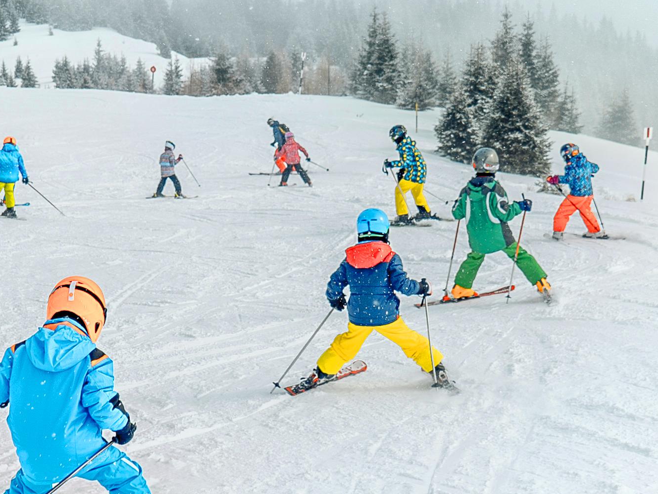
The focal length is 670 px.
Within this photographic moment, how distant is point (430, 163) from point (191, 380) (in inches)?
779

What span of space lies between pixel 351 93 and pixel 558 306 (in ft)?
167

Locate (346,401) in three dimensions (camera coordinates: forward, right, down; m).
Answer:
(5.91, 0.12, 1.30)

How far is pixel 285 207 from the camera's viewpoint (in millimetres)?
15470

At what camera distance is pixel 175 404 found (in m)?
5.74

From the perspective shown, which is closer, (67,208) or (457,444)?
(457,444)

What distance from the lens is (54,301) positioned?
11.0 ft

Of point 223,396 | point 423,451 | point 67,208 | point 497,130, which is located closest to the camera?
point 423,451

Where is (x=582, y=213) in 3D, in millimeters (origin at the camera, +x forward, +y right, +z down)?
(12173, 4267, -607)

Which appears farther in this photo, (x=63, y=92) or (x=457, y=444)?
(x=63, y=92)

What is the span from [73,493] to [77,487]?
8 cm

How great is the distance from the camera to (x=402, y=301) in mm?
9238

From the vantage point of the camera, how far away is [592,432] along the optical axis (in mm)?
5349

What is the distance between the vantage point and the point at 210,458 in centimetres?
483

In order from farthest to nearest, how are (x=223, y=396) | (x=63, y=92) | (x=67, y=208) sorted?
(x=63, y=92), (x=67, y=208), (x=223, y=396)

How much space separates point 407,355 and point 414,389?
0.32 metres

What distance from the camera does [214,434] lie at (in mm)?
5192

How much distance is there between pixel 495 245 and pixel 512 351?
5.96 ft

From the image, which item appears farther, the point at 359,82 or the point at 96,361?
the point at 359,82

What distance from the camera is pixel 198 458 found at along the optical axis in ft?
15.8

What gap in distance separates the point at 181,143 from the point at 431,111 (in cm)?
2312

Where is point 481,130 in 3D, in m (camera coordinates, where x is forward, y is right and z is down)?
(29.53, 6.40, -5.07)

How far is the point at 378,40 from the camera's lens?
50.9 m
